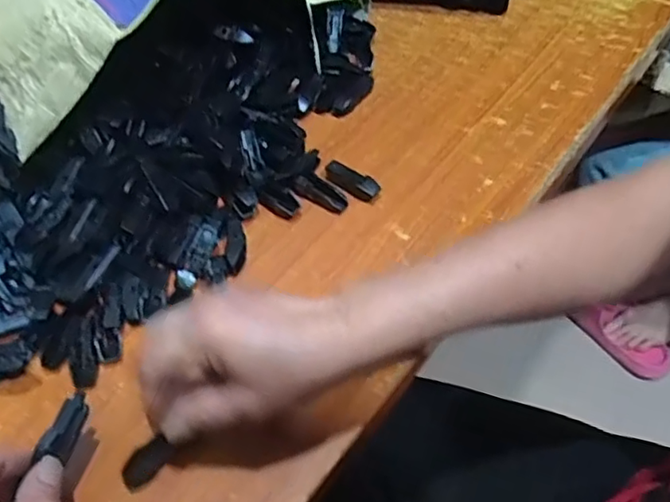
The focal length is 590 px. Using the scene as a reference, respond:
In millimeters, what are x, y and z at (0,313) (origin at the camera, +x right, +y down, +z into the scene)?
(-247, 46, 438)

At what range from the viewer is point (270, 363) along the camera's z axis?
1.057 ft

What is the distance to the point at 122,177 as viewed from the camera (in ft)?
1.606

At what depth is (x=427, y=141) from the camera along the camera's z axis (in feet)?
1.728

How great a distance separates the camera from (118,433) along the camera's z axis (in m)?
0.389

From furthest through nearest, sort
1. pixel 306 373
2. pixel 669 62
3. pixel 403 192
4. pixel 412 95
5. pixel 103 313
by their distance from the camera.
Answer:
1. pixel 669 62
2. pixel 412 95
3. pixel 403 192
4. pixel 103 313
5. pixel 306 373

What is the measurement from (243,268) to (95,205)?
132mm

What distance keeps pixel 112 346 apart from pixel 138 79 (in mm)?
240

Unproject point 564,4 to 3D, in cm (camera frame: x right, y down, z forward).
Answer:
(24.5, -26.3, 62.7)

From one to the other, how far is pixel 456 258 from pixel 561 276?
0.058 m

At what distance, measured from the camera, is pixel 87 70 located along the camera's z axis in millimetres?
468

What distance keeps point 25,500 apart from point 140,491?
0.224ft

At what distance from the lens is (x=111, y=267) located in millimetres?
446

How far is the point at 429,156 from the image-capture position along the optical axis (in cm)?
51.6

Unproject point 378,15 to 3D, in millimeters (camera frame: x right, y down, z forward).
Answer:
(47, -255, 638)

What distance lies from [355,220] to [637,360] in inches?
28.95

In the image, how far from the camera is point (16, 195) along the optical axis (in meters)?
0.478

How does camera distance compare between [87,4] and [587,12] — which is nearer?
[87,4]

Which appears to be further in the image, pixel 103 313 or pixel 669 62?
pixel 669 62

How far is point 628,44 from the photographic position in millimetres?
575

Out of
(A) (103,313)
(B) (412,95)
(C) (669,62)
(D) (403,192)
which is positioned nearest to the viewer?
(A) (103,313)

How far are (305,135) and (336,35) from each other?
12.5cm

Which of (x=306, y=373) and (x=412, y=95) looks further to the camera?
(x=412, y=95)
